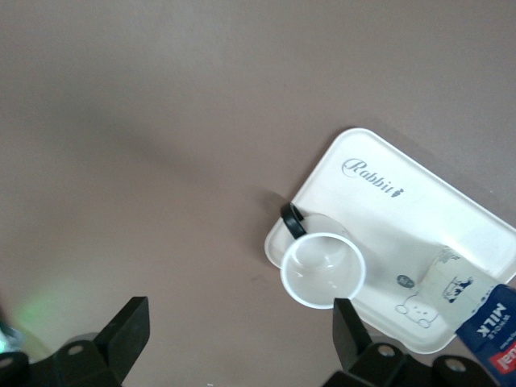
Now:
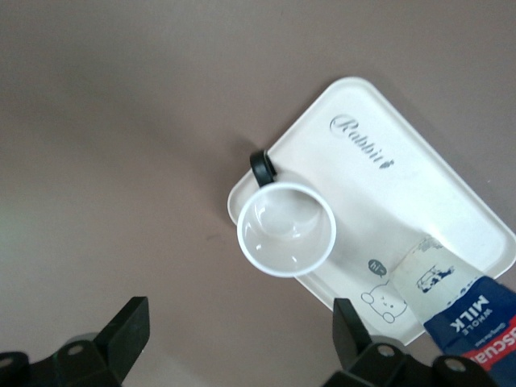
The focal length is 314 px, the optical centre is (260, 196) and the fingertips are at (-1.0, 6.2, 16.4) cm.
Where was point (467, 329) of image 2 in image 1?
[491, 334]
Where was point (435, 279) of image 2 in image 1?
[458, 289]
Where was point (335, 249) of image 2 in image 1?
[367, 273]
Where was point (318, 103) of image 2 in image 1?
[328, 153]
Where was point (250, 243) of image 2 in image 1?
[293, 282]
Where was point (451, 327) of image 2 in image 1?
[478, 333]
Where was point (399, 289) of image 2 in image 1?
[428, 299]
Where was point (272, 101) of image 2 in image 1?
[289, 157]
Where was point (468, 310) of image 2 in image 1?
[490, 316]
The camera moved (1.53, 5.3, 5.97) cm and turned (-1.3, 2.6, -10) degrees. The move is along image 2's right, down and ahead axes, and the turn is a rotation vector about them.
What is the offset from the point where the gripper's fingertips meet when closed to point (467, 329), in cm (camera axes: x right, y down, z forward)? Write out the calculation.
Same point in image 1: (491, 334)
Lens distortion: small
With the camera's turn undone = (491, 334) rotated by (1.3, -2.6, 10) degrees = (442, 357)
Shift in y = 357 − 329 = 28 px
Pixels from centre = 357 − 196 = 161 px
Depth = (focal length × move down − pixels from centre × move ahead) / shift = (314 × 5.3 − 161 × 5.97) / 28 = (1664.2 − 961.17) / 28 = 703.03 / 28 = 25.1 cm
Right of the camera ≈ 16.8 cm
Down from the camera ≈ 10.7 cm
Offset = (right, down, depth) − fingertips = (16.8, 10.7, 25.1) − (-1.0, 6.2, 16.4) = (17.8, 4.5, 8.7) cm
Would the fingertips close on that exact spot? no
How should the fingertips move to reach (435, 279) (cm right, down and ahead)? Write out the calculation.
Same point in image 1: (458, 289)
Lens distortion: small
With the camera's turn undone = (458, 289) rotated by (1.3, -2.6, 10) degrees = (420, 310)
Shift in y = 310 − 279 = 31 px
Pixels from centre = 310 − 196 = 114 px
Depth = (focal length × move down − pixels from centre × move ahead) / shift = (314 × 5.3 − 114 × 5.97) / 31 = (1664.2 − 680.58) / 31 = 983.62 / 31 = 31.7 cm
Right of the camera ≈ 17.9 cm
Down from the camera ≈ 8.4 cm
Offset = (right, down, depth) − fingertips = (17.9, 8.4, 31.7) − (-1.0, 6.2, 16.4) = (18.9, 2.2, 15.3) cm
Would the fingertips close on that exact spot? no
